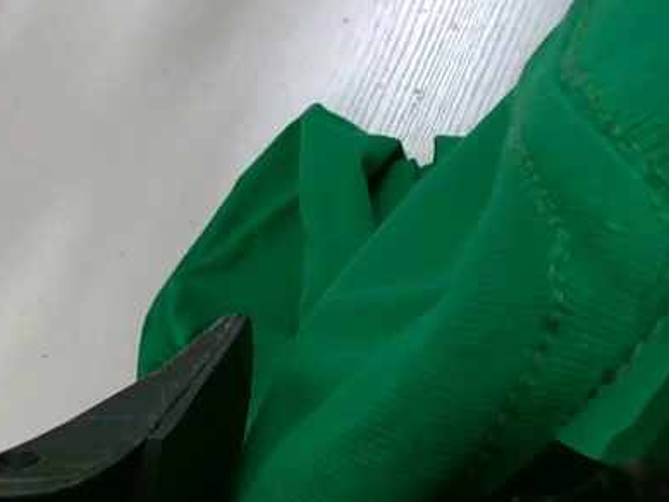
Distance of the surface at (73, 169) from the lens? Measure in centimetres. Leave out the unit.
36.4
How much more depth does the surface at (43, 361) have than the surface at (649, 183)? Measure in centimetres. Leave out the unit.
29.5
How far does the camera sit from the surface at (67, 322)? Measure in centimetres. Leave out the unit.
36.0
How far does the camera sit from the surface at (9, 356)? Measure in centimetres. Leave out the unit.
36.7
